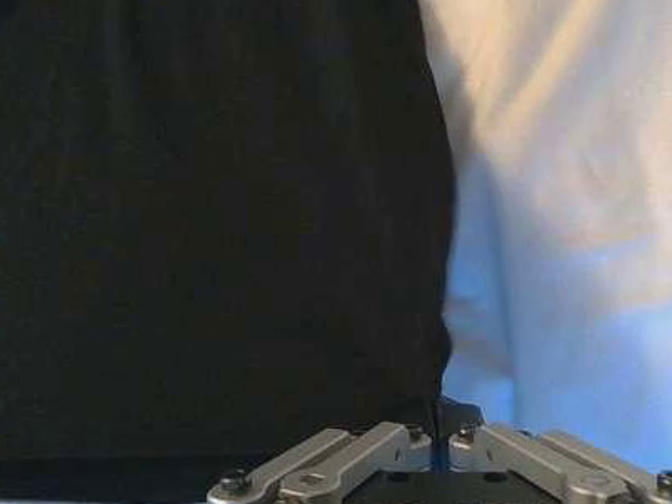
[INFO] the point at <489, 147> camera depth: 12 inches
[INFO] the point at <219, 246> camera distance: 14 inches
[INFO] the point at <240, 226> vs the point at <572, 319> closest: the point at <572, 319>
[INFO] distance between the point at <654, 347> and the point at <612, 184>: 3 inches
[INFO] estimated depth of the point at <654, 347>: 11 inches
